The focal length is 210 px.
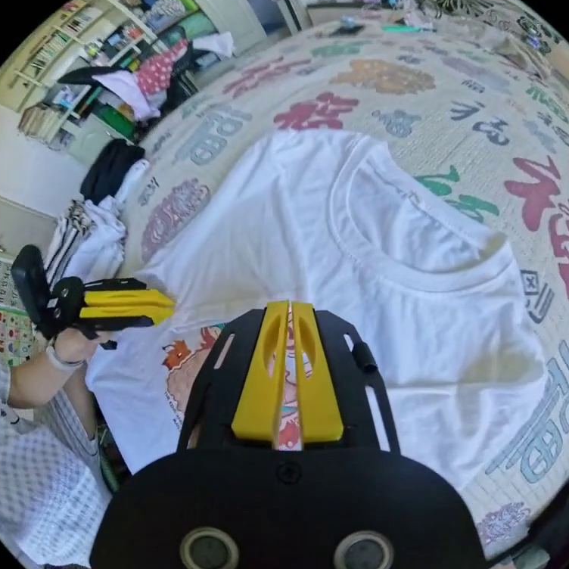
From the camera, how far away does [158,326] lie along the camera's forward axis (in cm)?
25.8

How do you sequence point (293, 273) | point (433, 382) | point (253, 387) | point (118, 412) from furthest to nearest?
point (118, 412)
point (293, 273)
point (433, 382)
point (253, 387)

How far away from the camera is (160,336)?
0.827 feet

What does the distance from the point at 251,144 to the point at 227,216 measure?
130mm

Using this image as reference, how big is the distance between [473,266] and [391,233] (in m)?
0.083

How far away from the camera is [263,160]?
10.28 inches

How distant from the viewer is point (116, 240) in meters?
0.343

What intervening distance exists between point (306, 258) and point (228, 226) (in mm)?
110

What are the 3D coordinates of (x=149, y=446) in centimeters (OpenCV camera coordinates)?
(-20.9, 23.6, 22.1)

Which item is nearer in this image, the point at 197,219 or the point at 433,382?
the point at 433,382

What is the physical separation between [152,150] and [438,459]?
2.474 feet

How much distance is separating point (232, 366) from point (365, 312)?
13.1 centimetres

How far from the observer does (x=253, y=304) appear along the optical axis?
211 millimetres

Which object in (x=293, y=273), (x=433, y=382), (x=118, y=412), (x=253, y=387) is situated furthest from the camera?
(x=118, y=412)

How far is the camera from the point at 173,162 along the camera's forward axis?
0.355 meters

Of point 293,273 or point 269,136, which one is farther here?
point 269,136

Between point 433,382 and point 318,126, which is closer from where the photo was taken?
point 433,382

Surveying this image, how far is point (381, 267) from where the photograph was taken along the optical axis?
17.5 centimetres

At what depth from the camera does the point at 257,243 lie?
22.8 centimetres

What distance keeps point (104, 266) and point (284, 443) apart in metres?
0.427

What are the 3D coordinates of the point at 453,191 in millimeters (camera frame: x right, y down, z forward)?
(170, -100, 166)

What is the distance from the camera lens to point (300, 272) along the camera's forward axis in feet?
0.663

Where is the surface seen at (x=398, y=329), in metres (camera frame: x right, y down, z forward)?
(0.095, 0.035, 0.158)
